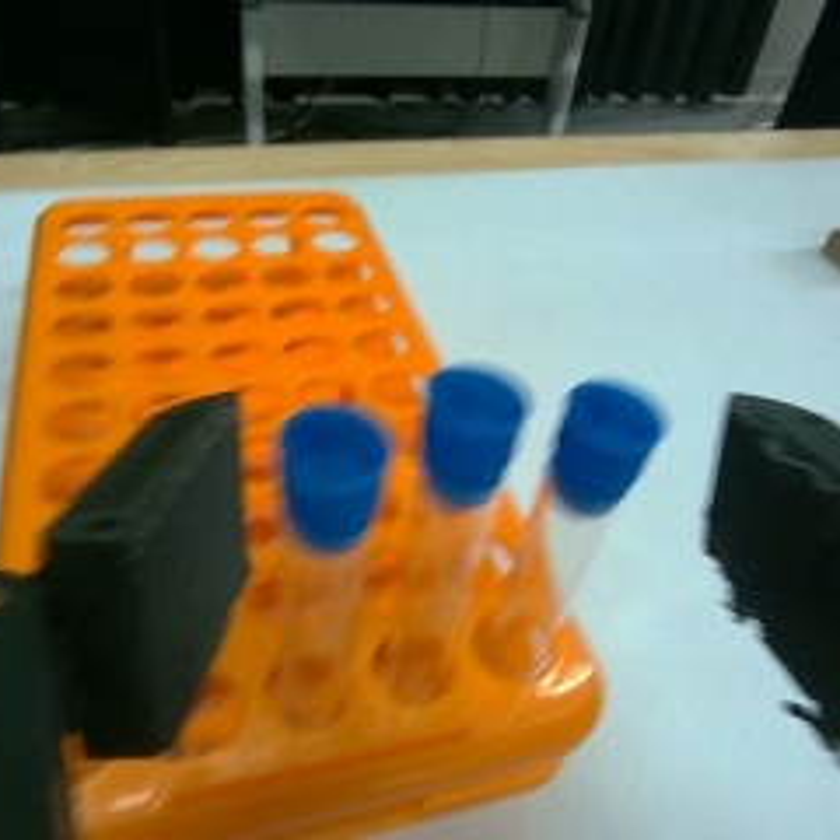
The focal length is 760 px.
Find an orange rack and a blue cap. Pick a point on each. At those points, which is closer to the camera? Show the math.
Orange rack: pixel (222, 292), depth ≈ 27.3 cm
Blue cap: pixel (614, 428), depth ≈ 12.1 cm
Compare the depths: 12.1 < 27.3
Answer: blue cap
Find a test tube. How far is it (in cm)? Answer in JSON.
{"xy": [334, 449], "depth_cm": 10.9}
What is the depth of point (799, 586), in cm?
7.9
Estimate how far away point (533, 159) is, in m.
0.547
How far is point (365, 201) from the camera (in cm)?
42.6
